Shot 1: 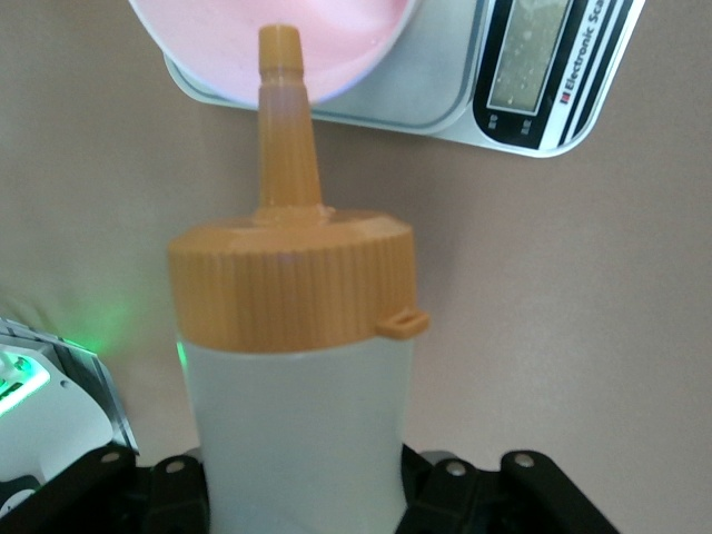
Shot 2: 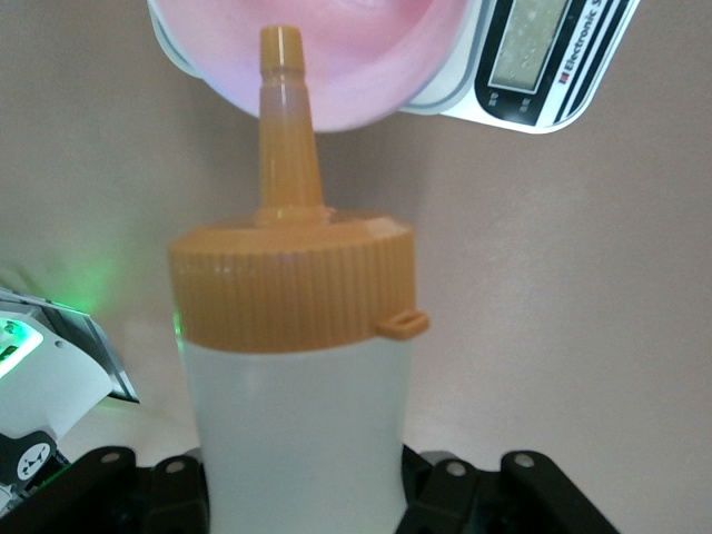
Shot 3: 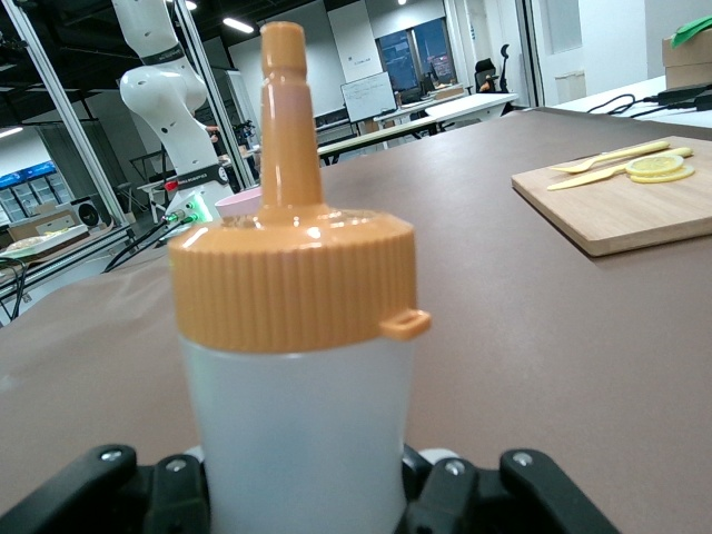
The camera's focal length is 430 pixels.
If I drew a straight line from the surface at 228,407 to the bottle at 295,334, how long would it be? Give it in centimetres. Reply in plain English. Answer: Straight-line distance, the surface at 228,407 to the bottle at 295,334: 2 cm.
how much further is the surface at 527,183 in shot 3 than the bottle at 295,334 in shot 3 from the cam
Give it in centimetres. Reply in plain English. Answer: The range offset of the surface at 527,183 in shot 3 beyond the bottle at 295,334 in shot 3 is 54 cm.
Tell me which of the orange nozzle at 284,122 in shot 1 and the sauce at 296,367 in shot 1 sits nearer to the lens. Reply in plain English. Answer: Comparing the orange nozzle at 284,122 in shot 1 and the sauce at 296,367 in shot 1, the smaller distance from the camera belongs to the sauce.
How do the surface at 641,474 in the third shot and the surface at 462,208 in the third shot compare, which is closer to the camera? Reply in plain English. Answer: When the surface at 641,474 in the third shot and the surface at 462,208 in the third shot are compared by distance to the camera, the closer is the surface at 641,474 in the third shot.
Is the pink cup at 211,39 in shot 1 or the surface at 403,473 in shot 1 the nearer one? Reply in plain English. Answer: Weighing the pink cup at 211,39 in shot 1 against the surface at 403,473 in shot 1 for camera distance, the nearer is the surface at 403,473 in shot 1.
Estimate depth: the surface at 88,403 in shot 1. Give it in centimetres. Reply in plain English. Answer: The depth at the surface at 88,403 in shot 1 is 49 cm.
